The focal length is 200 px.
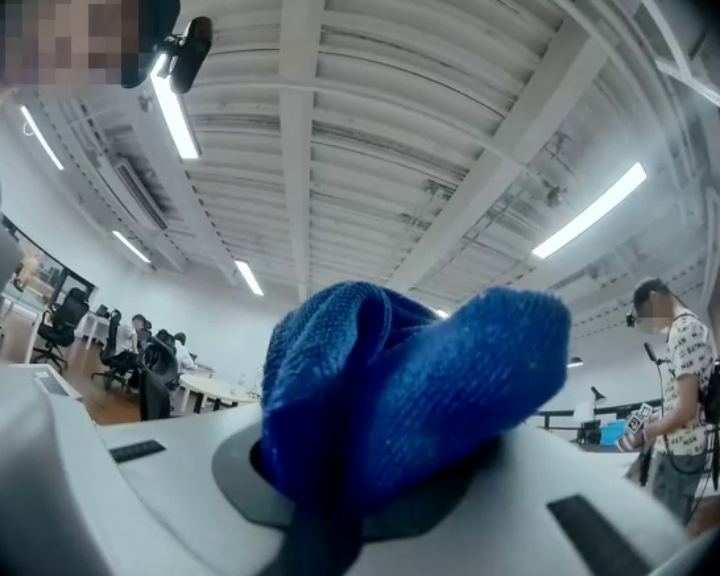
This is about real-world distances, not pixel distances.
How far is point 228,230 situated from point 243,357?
219.4 cm

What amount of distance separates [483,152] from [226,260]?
13.235 ft

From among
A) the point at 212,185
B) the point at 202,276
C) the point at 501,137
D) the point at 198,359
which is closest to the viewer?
the point at 501,137

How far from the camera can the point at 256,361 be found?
123.68 inches

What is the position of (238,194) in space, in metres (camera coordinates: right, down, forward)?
(-1.469, -1.140, 2.039)

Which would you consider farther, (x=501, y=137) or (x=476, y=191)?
(x=476, y=191)

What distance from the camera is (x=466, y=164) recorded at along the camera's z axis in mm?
1425

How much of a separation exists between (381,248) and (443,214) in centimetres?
96.1

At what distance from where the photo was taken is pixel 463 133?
1027 mm

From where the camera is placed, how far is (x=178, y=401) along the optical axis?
203.7 cm

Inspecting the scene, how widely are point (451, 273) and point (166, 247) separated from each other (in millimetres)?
5197

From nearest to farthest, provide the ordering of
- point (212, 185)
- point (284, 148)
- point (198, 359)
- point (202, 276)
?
point (284, 148)
point (212, 185)
point (198, 359)
point (202, 276)

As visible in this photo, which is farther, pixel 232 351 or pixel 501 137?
pixel 232 351

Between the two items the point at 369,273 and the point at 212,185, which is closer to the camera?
the point at 212,185

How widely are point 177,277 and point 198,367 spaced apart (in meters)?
2.119

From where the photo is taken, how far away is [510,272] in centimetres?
248.3

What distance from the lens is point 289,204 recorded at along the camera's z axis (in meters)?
1.871

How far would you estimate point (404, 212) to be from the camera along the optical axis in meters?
2.019

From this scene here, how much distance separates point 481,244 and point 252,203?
285.0 centimetres

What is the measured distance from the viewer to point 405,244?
2.466 m

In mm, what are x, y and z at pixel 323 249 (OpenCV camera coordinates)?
(-523, -554, 2812)

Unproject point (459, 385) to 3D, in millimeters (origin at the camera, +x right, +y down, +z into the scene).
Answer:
(36, 35, 64)

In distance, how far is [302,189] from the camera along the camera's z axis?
1711 mm
